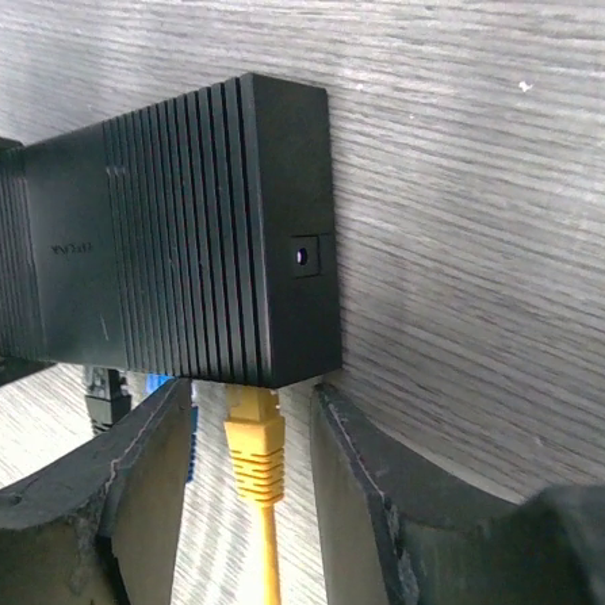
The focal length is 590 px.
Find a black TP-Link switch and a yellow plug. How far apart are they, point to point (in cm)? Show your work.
Black TP-Link switch: at (146, 247), depth ~ 14.1 cm
Yellow plug: at (255, 425), depth ~ 14.3 cm
Offset in the image plane ~ 5.1 cm
Depth offset = 14.3 - 14.1 = 0.2 cm
Straight-line distance = sqrt(offset in the image plane**2 + depth offset**2) = sqrt(5.1**2 + 0.2**2) = 5.1 cm
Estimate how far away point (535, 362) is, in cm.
11.8
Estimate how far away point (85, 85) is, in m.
0.189
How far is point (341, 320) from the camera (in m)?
0.145
